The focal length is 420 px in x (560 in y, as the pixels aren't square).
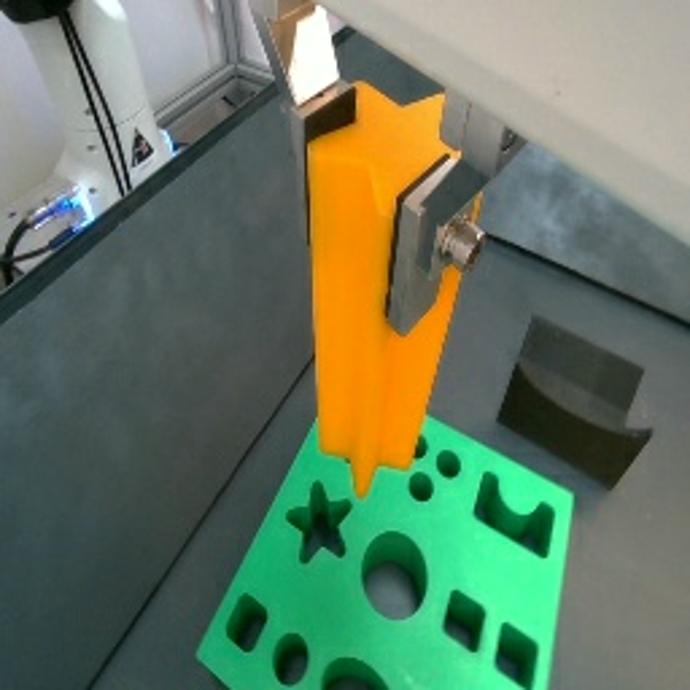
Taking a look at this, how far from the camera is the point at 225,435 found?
0.430 metres

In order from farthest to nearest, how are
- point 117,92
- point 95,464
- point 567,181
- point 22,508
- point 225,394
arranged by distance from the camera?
point 567,181, point 117,92, point 225,394, point 95,464, point 22,508

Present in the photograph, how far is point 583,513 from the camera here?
0.407 metres

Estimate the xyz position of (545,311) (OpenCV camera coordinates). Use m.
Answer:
(0.271, -0.036, 0.544)

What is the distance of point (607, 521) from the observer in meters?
0.402

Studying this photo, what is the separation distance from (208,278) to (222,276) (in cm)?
1.5

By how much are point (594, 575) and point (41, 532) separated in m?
0.468

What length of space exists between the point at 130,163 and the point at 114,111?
48 mm

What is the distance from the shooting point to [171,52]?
920 mm

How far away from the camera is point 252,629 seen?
0.357 m

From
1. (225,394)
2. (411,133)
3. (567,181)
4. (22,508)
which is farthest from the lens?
(567,181)

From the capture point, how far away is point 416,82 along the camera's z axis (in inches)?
26.11

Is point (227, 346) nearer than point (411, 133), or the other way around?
point (411, 133)

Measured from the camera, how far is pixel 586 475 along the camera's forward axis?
1.399 feet

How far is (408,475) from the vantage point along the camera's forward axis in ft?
1.235

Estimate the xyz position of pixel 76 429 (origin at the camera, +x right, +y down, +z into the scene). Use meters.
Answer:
(-0.218, 0.052, 0.350)

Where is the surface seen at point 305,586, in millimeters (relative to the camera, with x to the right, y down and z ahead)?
(-24, 141, 331)

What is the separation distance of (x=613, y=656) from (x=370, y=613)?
20.7cm

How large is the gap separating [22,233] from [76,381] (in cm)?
33.0

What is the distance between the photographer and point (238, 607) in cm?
33.0

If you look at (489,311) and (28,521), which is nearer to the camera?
(28,521)

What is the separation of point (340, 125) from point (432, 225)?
4.4cm

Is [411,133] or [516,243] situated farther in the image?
[516,243]
